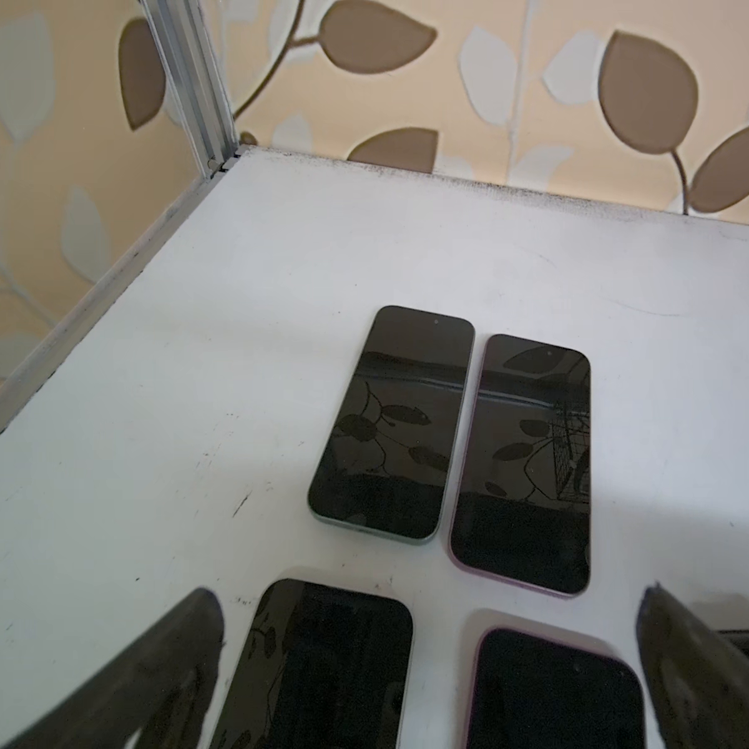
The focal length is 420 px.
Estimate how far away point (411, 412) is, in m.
0.252
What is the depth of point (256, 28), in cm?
38.9
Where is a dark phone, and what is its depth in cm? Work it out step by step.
Location: (323, 664)
Endpoints: (238, 662), (403, 687)
Span in the image = √((403 − 238)² + (687 − 662)²) = 167 px
Real span ≈ 7.0 cm
Depth = focal length × real span / span in the image = 420 × 7.0 / 167 = 17.6 cm
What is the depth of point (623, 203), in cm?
44.9
